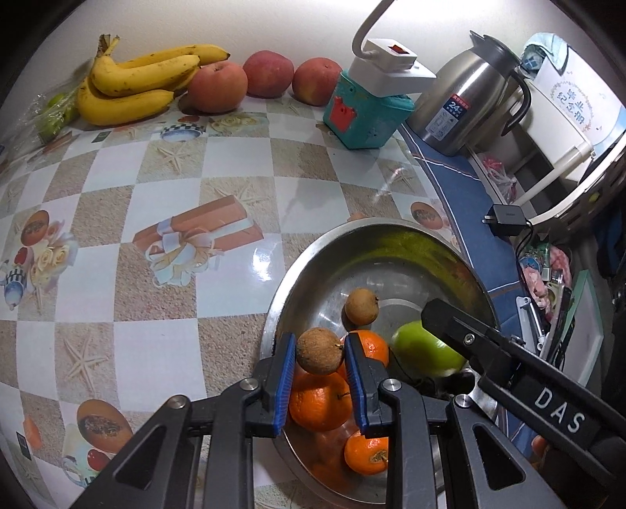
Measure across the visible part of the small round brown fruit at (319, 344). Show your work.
True size ≈ 2.4 cm
Opposite edges: (319, 327), (319, 374)
Apparent size = 374 - 327 = 47 px
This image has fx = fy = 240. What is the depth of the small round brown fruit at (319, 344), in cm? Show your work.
Distance = focal length · true size / apparent size = 240 · 2.4 / 47 = 12.3 cm
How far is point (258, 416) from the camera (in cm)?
6.7
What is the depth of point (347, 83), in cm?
20.2
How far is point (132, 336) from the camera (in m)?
0.12
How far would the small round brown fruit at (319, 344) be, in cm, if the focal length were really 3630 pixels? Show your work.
Distance = focal length · true size / apparent size = 3630 · 2.4 / 47 = 185.4 cm
